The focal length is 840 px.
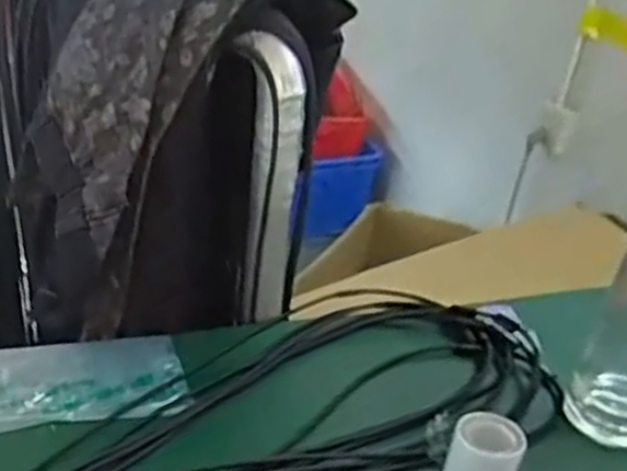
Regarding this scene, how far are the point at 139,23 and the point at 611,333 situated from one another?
0.395 meters

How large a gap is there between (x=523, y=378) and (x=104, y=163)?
35.3cm

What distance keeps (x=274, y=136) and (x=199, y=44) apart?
8.5 centimetres

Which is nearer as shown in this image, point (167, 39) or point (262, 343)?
point (167, 39)

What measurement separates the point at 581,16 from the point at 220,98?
115.6 cm

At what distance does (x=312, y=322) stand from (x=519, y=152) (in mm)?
1224

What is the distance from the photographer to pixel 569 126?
1.664 metres

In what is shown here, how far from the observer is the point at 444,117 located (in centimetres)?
208.1

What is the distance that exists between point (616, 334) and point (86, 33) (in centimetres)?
43.7

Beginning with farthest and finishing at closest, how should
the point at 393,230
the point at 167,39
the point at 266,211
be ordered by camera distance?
the point at 393,230
the point at 266,211
the point at 167,39

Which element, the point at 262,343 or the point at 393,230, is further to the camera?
the point at 393,230

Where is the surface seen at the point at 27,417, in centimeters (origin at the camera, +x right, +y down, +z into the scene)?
(-20.1, 12.9, 56.6)

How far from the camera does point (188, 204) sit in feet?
2.196

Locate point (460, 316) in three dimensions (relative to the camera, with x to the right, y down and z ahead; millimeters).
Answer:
(110, 67, 730)

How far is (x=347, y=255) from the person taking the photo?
1.902 m

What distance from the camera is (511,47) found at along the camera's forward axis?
6.123 ft

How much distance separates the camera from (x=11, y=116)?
0.890 meters

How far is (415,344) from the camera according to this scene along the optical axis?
0.717m

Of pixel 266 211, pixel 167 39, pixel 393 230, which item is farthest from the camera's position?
pixel 393 230

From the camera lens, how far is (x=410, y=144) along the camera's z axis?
2195 mm

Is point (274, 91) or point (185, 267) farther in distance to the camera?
point (185, 267)

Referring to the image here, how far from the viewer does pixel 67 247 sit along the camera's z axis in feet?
2.060

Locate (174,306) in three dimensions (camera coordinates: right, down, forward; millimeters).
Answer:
(-115, 58, 698)
